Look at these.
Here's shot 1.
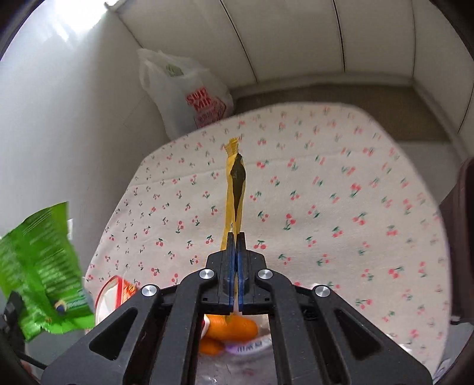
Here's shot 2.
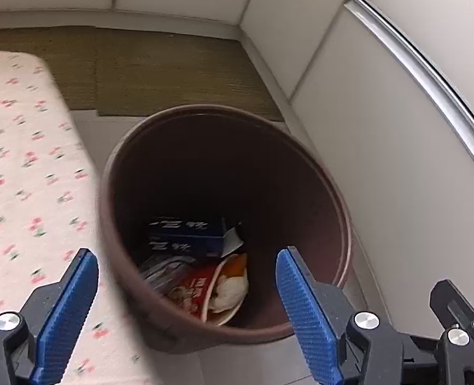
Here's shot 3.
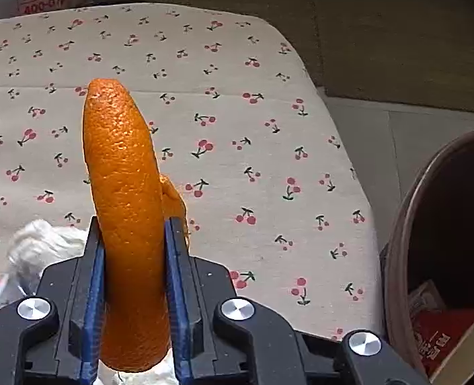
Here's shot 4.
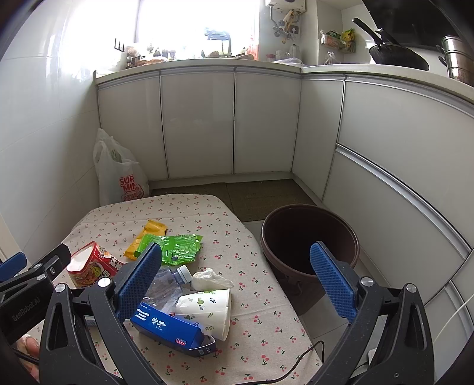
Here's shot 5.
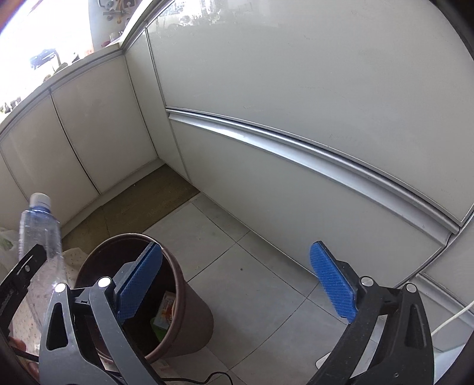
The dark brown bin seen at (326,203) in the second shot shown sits 37.2 centimetres from the camera.
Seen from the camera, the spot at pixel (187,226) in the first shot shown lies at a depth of 23.0 centimetres.
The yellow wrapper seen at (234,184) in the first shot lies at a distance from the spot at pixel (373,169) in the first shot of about 17.5 centimetres.
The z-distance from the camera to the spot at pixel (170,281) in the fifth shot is 40.1 centimetres.
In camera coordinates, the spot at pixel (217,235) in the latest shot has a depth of 62.2 centimetres.
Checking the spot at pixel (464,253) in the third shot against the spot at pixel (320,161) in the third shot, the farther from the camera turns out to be the spot at pixel (464,253) in the third shot.
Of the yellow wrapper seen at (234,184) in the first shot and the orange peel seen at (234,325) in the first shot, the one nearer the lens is the yellow wrapper.
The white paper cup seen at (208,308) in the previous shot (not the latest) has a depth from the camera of 22.7 centimetres.
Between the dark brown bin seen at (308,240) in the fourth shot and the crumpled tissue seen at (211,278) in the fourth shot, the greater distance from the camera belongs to the dark brown bin.
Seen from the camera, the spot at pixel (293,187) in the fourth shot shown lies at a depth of 115.4 centimetres.
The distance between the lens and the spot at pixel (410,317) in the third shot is 23.0 centimetres.
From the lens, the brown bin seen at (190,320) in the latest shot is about 23.2 centimetres away.
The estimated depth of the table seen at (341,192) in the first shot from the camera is 17.4 centimetres.
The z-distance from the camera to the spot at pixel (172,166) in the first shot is 30.7 centimetres.
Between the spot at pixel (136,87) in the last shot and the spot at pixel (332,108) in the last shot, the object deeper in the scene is the spot at pixel (136,87) in the last shot.
